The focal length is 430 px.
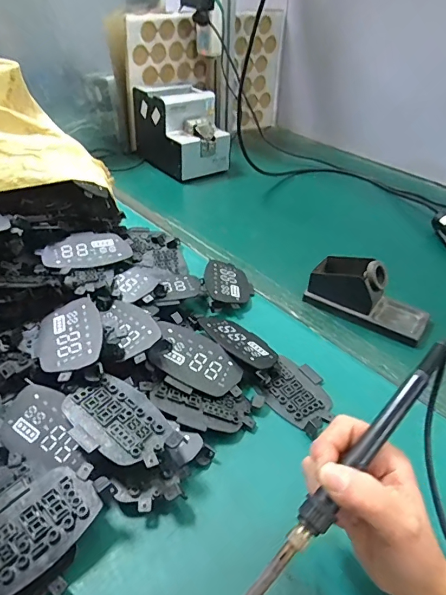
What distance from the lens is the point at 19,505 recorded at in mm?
327

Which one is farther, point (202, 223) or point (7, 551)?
point (202, 223)

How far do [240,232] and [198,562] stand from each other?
0.548 meters

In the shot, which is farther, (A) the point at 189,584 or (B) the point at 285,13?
(B) the point at 285,13

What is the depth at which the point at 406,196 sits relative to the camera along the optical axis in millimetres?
875

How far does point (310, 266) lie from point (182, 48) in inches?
24.54

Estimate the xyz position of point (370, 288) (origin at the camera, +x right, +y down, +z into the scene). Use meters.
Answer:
(0.183, -0.012, 0.537)

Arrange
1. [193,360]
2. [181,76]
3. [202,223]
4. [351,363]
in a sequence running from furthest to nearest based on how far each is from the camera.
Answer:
[181,76] → [202,223] → [351,363] → [193,360]

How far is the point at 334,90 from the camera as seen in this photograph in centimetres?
110.7

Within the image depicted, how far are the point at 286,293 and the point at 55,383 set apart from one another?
1.080 ft

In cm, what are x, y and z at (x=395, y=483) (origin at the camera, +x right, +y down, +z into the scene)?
(10.6, 11.4, 26.4)

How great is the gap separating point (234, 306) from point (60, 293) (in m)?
0.208

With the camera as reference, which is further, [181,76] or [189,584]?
[181,76]

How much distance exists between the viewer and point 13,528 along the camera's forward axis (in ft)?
1.033

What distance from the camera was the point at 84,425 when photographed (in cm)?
36.0

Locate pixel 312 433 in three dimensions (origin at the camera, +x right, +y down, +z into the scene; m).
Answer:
(0.085, 0.129, 0.407)

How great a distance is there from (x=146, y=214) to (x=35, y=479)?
519 millimetres

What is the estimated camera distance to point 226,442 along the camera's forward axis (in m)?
0.404

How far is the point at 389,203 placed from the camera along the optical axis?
0.865 m

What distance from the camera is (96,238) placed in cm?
55.6

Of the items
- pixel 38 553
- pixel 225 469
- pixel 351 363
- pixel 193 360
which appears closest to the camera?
pixel 38 553

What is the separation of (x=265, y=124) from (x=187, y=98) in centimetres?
37.0

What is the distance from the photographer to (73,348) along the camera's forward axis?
410 millimetres
